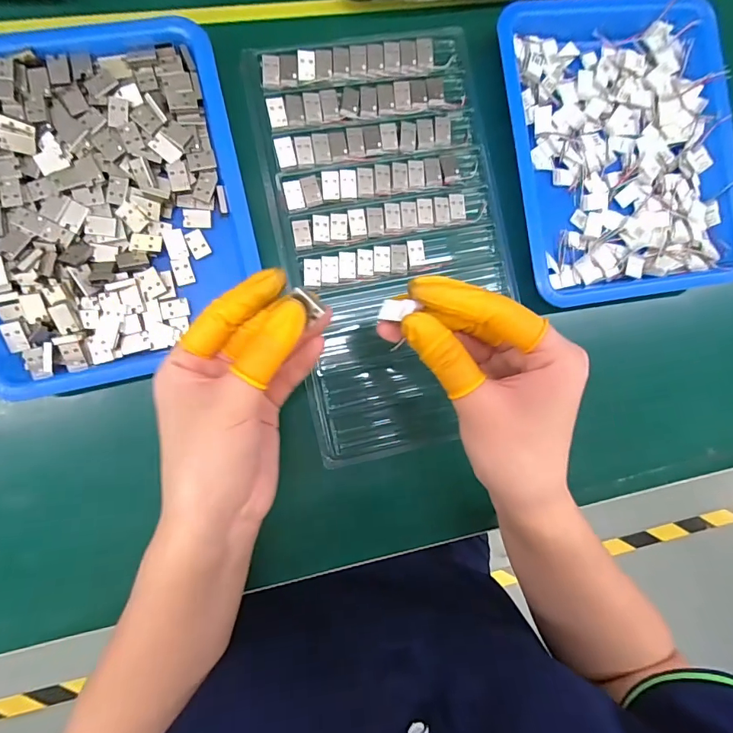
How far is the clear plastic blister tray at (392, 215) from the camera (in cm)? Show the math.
Opposite edges: (350, 39), (437, 442)
Actual span: about 29.6 cm
Apparent span = sqrt((437 - 350)^2 + (442 - 39)^2) = 412 px
Focal length: about 430 px
Depth = focal length * actual span / apparent span = 430 * 29.6 / 412 = 30.9 cm
